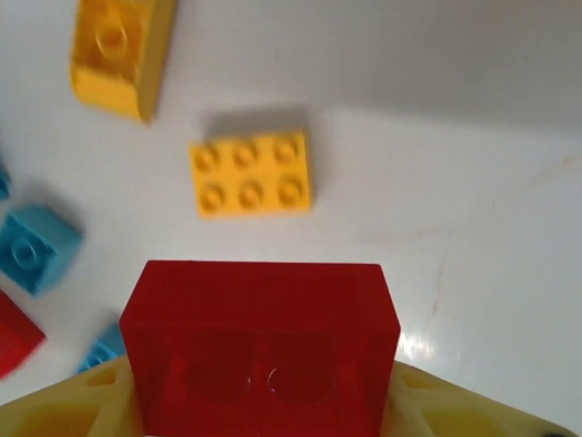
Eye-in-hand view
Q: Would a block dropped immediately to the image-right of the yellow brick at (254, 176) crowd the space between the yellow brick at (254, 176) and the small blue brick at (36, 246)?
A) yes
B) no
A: B)
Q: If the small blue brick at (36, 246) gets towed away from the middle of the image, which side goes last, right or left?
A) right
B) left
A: A)
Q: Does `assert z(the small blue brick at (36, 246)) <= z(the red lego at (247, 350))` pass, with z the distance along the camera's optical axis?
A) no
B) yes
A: A)
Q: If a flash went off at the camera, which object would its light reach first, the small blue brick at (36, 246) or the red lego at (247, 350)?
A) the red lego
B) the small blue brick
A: A)
